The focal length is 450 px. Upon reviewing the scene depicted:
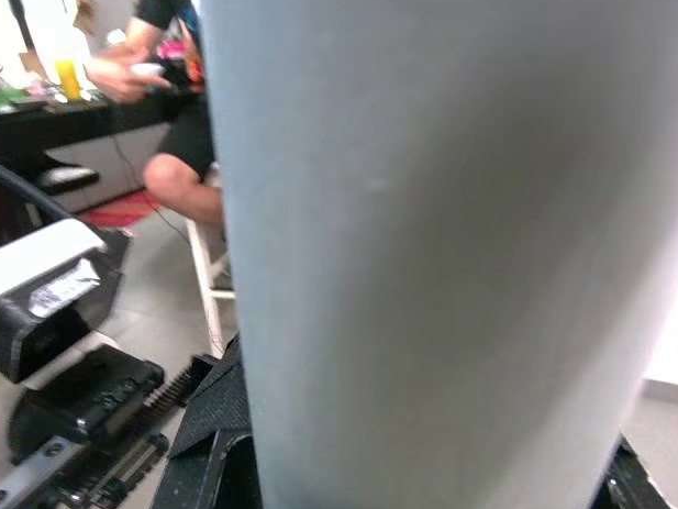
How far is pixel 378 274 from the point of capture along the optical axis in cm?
4.2

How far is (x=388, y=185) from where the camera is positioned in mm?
39

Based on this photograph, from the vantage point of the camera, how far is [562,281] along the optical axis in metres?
0.04

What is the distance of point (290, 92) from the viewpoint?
0.04 metres

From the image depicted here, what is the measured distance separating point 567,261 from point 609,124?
0.039 ft

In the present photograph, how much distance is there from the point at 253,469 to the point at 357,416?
0.86 inches

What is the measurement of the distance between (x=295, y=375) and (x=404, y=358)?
1.5 centimetres

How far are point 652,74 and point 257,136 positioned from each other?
34 mm

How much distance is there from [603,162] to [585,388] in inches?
0.90

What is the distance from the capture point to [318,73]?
3.8 centimetres

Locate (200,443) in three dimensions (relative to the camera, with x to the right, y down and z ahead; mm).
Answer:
(-19, 27, 63)

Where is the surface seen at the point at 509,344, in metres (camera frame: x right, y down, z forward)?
(0.016, 0.009, 0.042)

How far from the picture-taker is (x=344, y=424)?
53 millimetres

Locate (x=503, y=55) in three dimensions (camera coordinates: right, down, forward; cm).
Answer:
(1.3, -1.6, 3.6)

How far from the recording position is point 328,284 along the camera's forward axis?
4.4 cm

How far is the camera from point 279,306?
0.05 metres

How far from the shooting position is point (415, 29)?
3.6 centimetres
